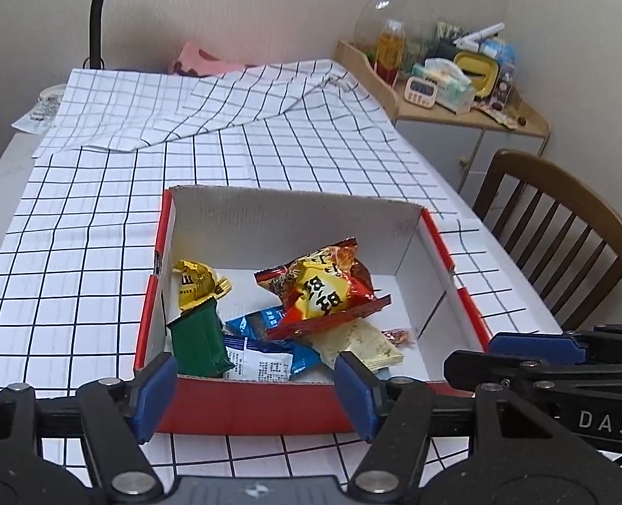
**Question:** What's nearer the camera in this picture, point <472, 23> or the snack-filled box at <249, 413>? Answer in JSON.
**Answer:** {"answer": "snack-filled box at <249, 413>"}

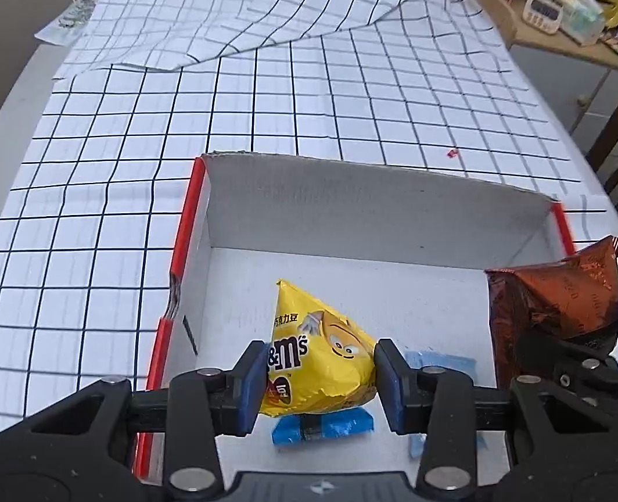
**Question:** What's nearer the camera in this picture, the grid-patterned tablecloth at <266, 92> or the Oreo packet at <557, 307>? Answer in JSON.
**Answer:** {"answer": "Oreo packet"}

